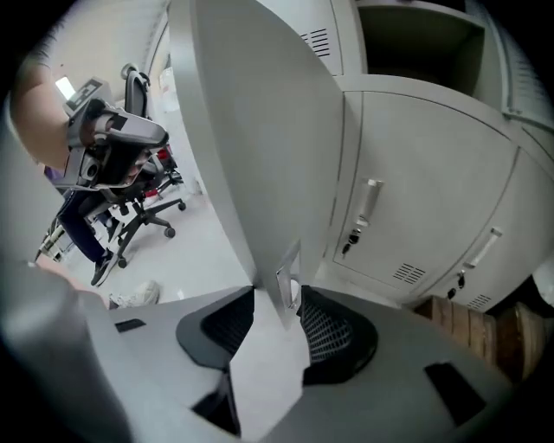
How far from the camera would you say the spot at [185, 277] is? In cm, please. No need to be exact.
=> 48 cm
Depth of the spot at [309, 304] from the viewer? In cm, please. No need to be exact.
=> 8 cm
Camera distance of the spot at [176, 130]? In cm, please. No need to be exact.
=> 85 cm
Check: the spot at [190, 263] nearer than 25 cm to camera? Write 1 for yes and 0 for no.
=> 0
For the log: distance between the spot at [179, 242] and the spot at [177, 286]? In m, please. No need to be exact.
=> 0.30 m
